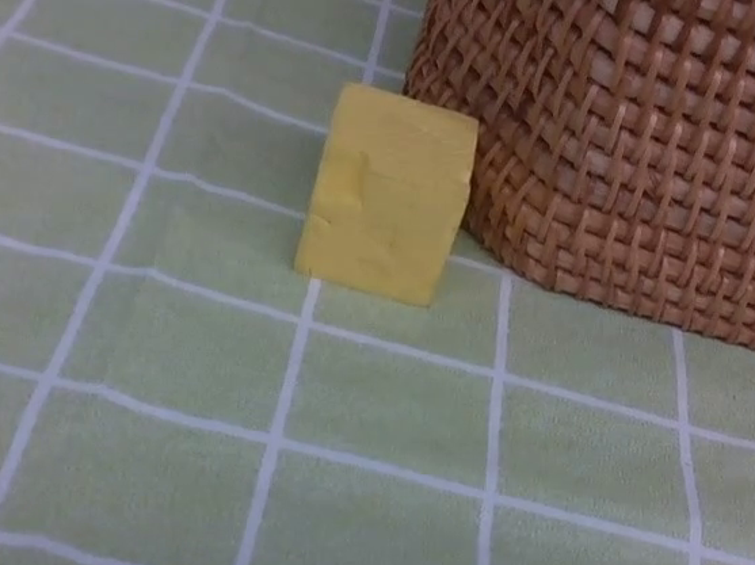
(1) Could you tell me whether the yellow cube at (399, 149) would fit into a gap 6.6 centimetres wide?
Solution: yes
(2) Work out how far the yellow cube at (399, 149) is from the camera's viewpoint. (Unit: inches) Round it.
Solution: 11 inches
